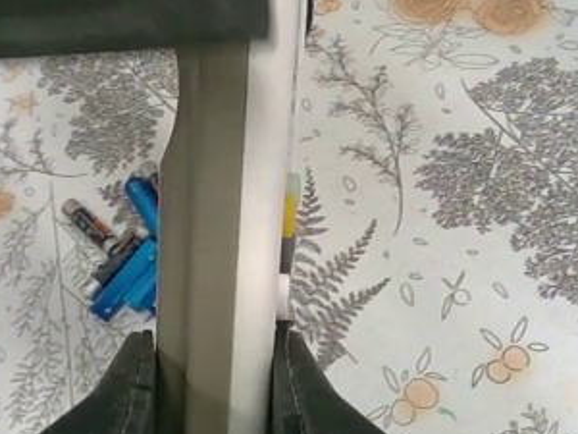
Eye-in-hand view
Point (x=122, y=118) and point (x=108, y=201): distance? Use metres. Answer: 0.051
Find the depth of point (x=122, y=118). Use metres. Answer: 0.401
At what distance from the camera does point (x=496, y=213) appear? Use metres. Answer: 0.313
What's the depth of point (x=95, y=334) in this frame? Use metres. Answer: 0.342
